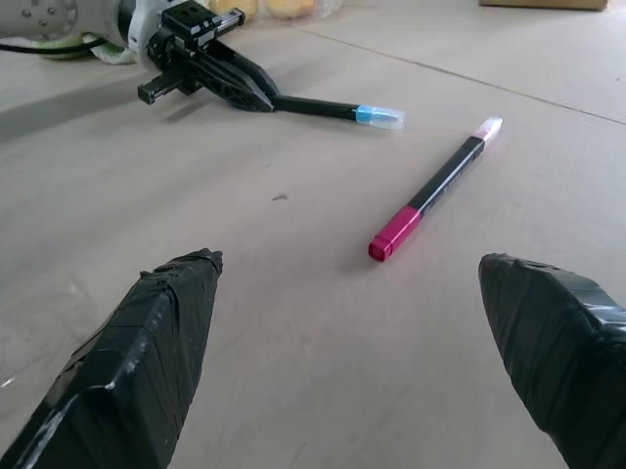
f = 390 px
Operator: Could you figure out which of point [231, 445] and point [468, 144] is farther away?
Robot: point [468, 144]
Operator: Give the depth of point [213, 155] relative to the camera.
Robot: 25.7 centimetres
Operator: how far point [213, 155] from point [83, 84]
Robot: 22.0 centimetres
Operator: Estimate the distance from the camera to point [83, 84].
Robot: 37.6 centimetres
